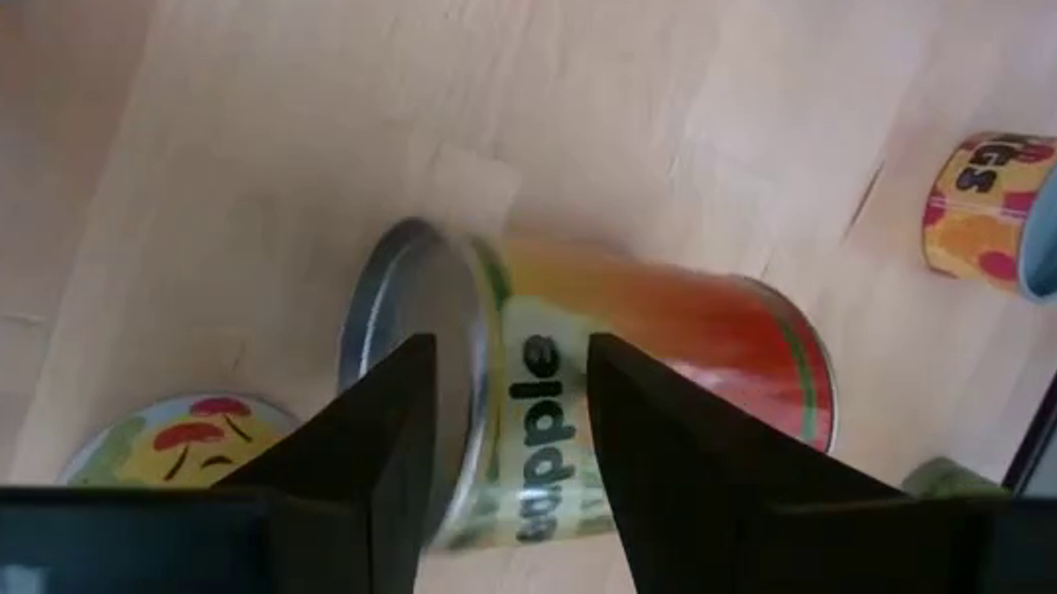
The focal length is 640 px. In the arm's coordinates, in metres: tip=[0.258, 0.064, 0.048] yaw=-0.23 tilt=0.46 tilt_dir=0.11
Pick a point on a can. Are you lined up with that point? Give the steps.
Can: pixel (998, 219)
Going straight down, the gripper lands at: (509, 357)
Gap right in the picture ≈ 0.229 m
Gap up in the picture ≈ 0.002 m
Picture right, in the arm's axes = (cos(yaw), sin(yaw)) = (cos(-0.23), sin(-0.23)) = (0.974, -0.228)
Picture up, in the arm's axes = (-sin(yaw), cos(yaw)) = (0.228, 0.974)
Move = gap right · picture right + gap up · picture up = 0.229 · (0.974, -0.228) + 0.002 · (0.228, 0.974) = (0.224, -0.050) m
Target = tip + move = (0.258, 0.064) + (0.224, -0.050) = (0.482, 0.014) m
Distance to move = √(0.224² + (-0.050)²) = 0.230 m
Lined up (within 0.02 m)? 0.230 ≥ 0.02, so no
